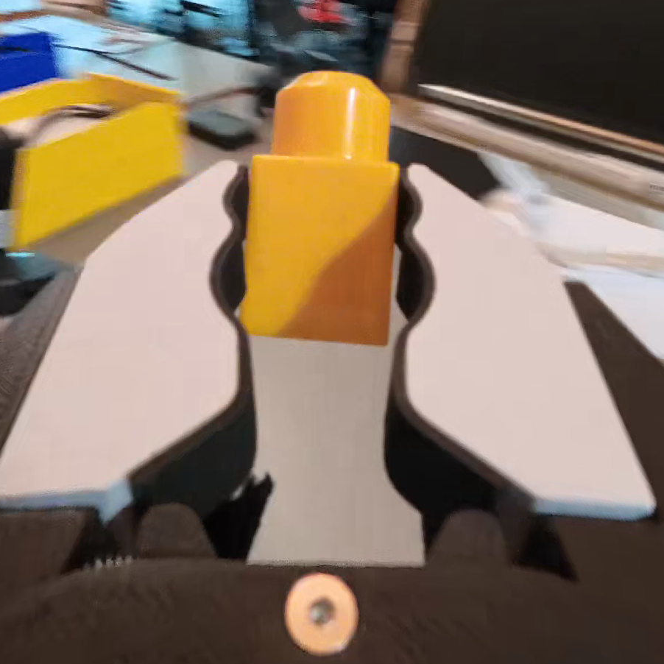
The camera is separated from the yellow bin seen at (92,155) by 593 millimeters.
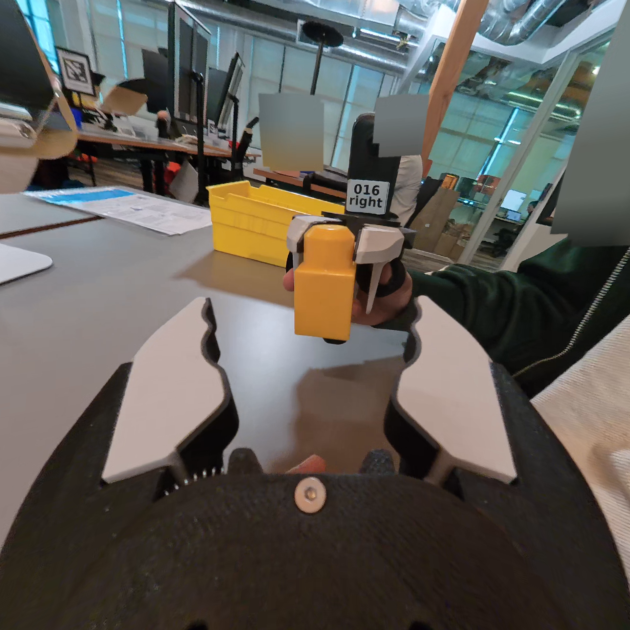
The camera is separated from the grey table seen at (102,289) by 300 millimeters.
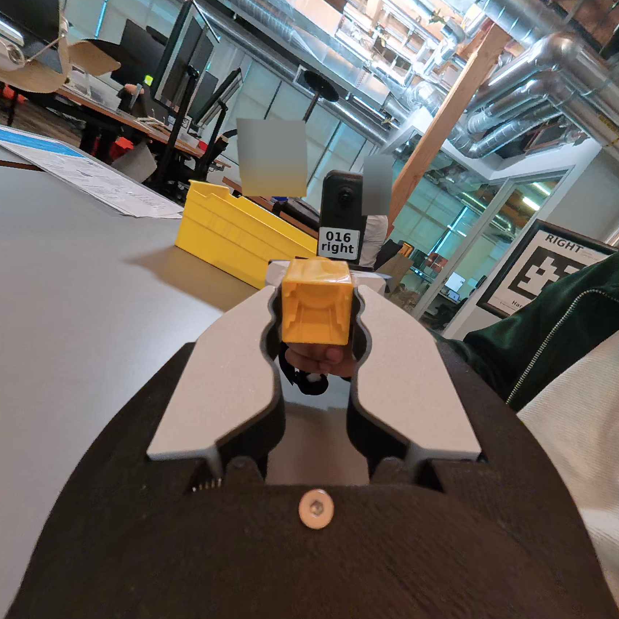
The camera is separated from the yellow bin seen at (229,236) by 458 millimeters.
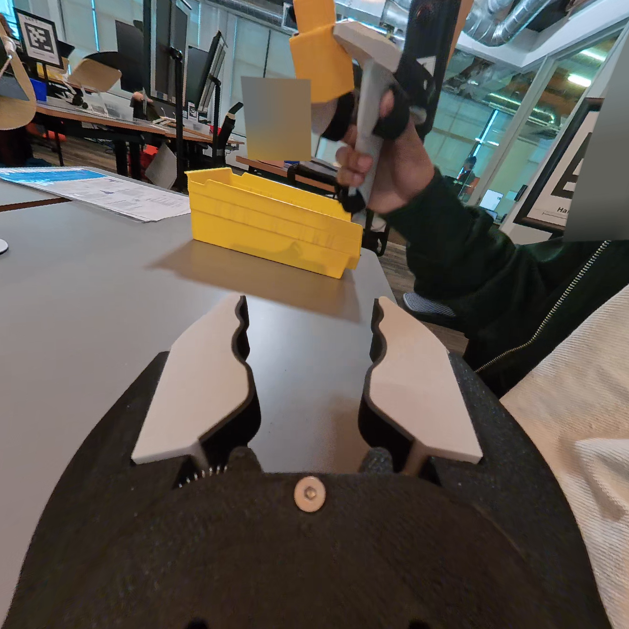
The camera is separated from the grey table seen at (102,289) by 276 millimeters.
